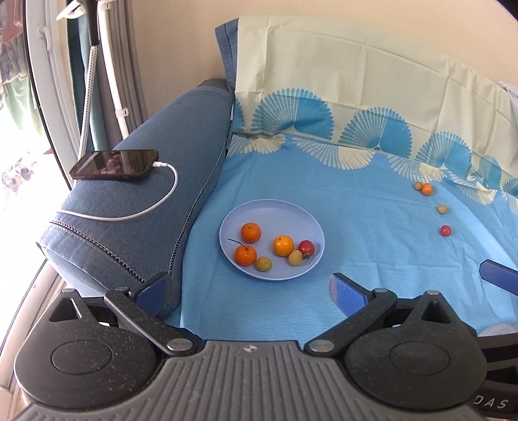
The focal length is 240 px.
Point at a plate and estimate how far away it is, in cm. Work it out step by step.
Position in the image: (275, 217)
Edge pixels: (219, 240), (324, 240)
Size in the image = 324 − 219 = 105 px
Real size ≈ 19.8 cm
Depth = focal length × real size ÷ size in the image = 240 × 19.8 ÷ 105 = 45.3 cm
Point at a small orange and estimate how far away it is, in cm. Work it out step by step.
Position in the image: (283, 244)
Edge pixels: (272, 245), (294, 245)
Size in the image = 294 − 272 = 22 px
Real size ≈ 3.9 cm
Depth = focal length × real size ÷ size in the image = 240 × 3.9 ÷ 22 = 42.5 cm
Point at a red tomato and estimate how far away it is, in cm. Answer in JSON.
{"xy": [306, 246], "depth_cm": 43.2}
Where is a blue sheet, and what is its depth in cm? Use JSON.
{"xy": [380, 227], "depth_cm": 50.5}
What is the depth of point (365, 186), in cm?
60.9
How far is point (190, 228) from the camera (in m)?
0.454
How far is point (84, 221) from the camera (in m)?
0.268
